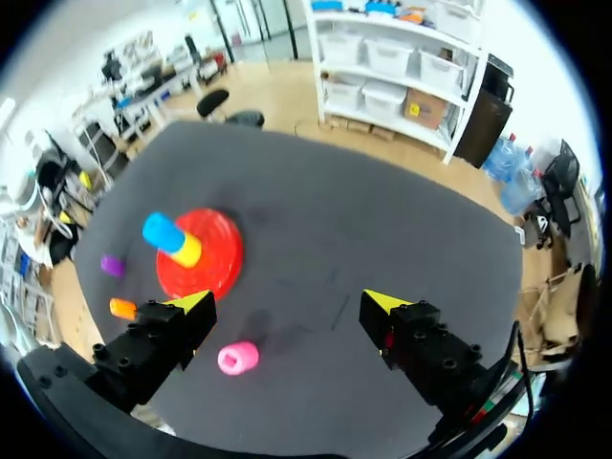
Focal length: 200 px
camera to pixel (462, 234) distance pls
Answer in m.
0.262 m
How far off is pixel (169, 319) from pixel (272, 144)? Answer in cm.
41.7 cm
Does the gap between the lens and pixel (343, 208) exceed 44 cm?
No
